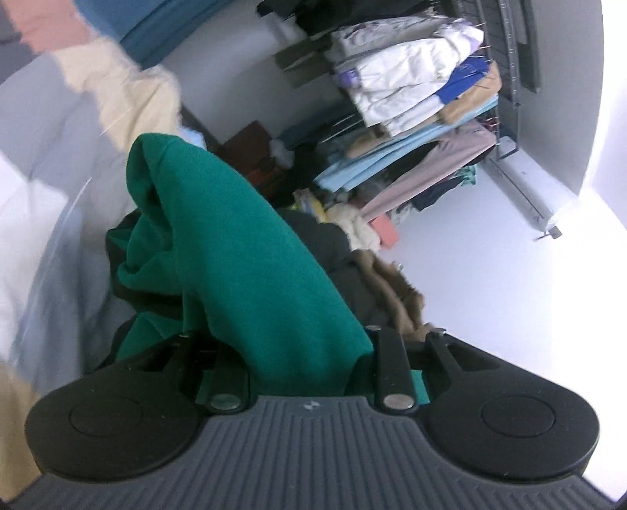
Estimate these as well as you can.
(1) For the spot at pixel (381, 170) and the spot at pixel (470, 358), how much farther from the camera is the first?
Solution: around 1.54 meters
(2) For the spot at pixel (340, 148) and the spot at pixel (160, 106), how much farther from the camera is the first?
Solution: around 1.08 meters
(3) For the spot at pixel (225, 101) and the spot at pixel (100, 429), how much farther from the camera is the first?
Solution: around 1.87 meters
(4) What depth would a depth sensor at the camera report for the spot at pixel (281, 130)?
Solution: around 2.22 meters
